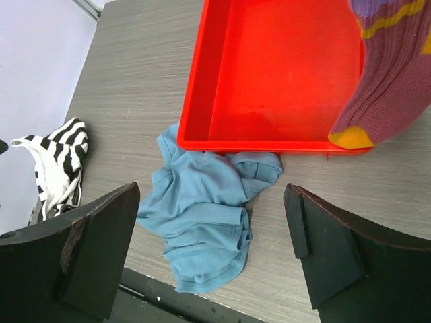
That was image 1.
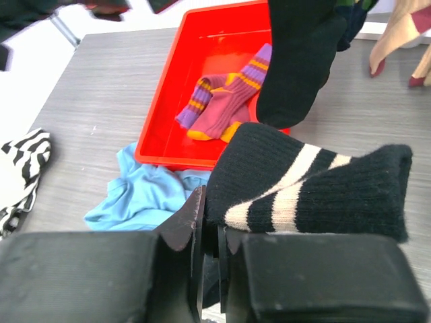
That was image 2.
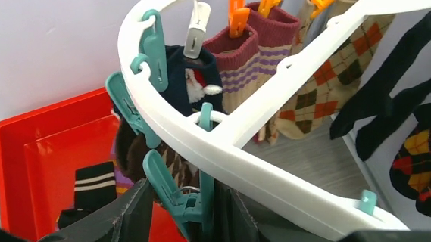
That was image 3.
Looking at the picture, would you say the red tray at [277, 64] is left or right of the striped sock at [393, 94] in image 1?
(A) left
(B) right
A
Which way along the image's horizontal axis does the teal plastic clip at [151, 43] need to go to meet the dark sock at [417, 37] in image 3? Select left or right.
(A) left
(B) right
B
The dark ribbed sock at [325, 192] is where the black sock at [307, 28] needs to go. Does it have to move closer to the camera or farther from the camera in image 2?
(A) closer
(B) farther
A
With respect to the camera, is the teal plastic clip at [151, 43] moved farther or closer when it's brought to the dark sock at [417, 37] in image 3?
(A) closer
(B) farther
B
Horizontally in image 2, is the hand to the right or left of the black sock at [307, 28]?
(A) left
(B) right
A
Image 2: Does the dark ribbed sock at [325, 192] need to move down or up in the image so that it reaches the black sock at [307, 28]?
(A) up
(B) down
A
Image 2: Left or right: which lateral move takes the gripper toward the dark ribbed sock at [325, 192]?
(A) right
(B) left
A
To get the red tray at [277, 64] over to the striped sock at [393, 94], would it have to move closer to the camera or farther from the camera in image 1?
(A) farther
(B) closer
B
